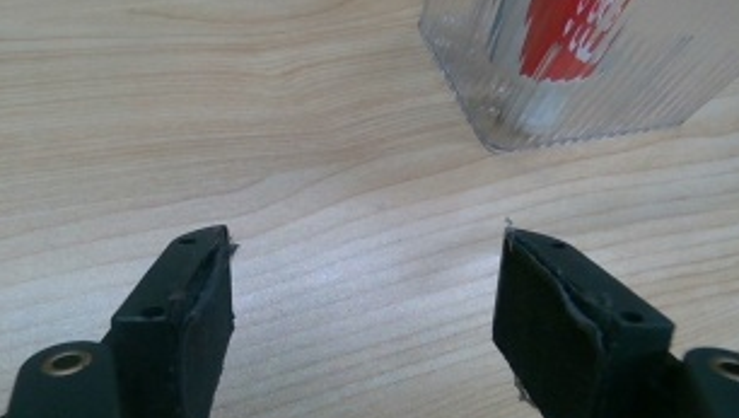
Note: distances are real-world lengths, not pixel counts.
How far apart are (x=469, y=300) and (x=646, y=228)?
80 mm

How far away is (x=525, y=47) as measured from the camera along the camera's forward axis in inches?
7.10

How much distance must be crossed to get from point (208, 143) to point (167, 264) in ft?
0.356

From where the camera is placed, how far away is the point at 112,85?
7.42 inches

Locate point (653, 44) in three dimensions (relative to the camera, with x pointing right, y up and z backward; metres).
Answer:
(0.090, 0.052, -0.181)

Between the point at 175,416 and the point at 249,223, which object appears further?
the point at 249,223

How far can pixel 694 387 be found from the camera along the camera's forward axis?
0.065 m

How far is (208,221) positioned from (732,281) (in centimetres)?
18.5

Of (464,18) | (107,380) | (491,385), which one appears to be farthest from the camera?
(464,18)

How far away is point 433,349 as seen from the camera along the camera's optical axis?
15.9 cm

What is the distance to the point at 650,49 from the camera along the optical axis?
182mm

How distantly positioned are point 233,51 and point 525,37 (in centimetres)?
11.1

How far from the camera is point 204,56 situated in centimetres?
20.6

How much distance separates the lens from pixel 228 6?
22.6 centimetres

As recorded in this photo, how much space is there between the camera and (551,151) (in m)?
0.217

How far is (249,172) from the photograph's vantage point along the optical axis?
180mm

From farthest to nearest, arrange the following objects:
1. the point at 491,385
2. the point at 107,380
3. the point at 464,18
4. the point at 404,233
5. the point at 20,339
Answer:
the point at 464,18
the point at 404,233
the point at 491,385
the point at 20,339
the point at 107,380

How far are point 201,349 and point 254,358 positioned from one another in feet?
0.238

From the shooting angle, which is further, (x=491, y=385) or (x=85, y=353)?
(x=491, y=385)

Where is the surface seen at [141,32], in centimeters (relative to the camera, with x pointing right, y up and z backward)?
(-9.2, 7.1, -20.6)

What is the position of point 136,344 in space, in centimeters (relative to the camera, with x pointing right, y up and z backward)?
(-3.1, -1.8, -6.7)

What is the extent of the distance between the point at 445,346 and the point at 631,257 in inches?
3.21

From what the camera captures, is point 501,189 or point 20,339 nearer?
point 20,339
